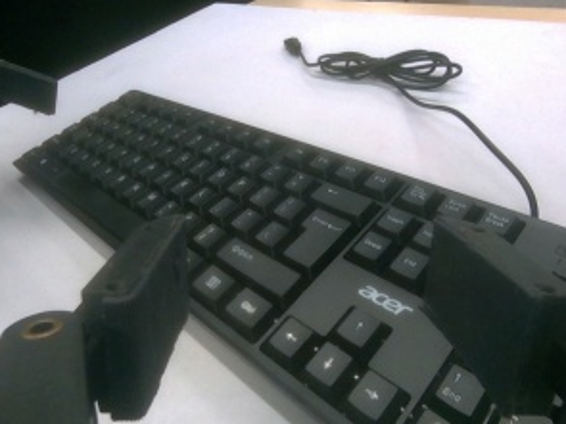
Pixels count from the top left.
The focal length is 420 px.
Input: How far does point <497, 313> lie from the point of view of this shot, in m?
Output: ~0.075 m
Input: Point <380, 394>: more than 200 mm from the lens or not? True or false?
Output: false
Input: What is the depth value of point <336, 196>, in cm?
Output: ~22.1 cm
